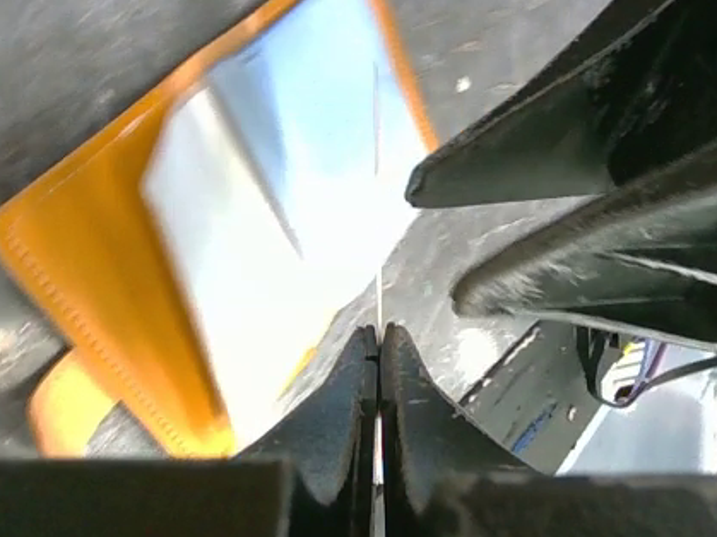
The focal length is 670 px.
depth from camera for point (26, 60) 15.6 centimeters from the camera.
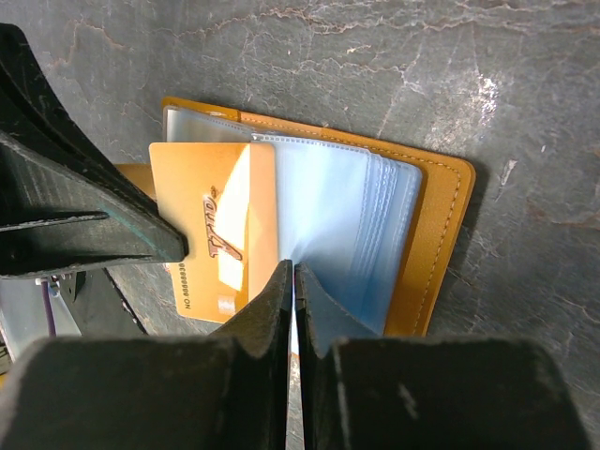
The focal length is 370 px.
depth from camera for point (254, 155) 14.6 centimeters from the camera.
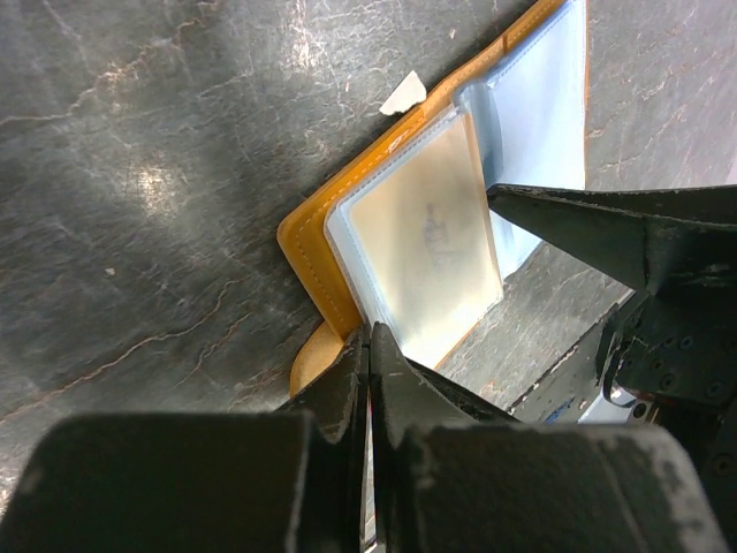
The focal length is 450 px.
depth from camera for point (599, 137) 24.3 centimeters from the camera.
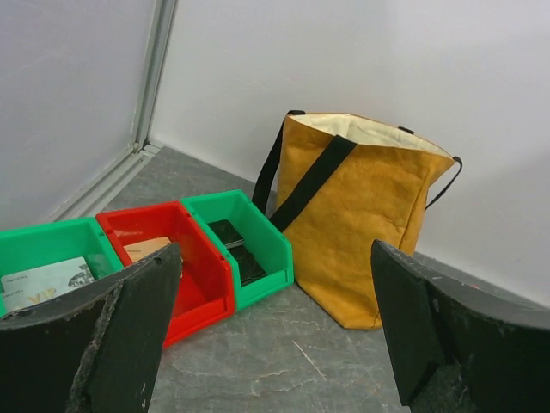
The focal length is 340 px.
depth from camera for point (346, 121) 63.5 centimeters from the camera.
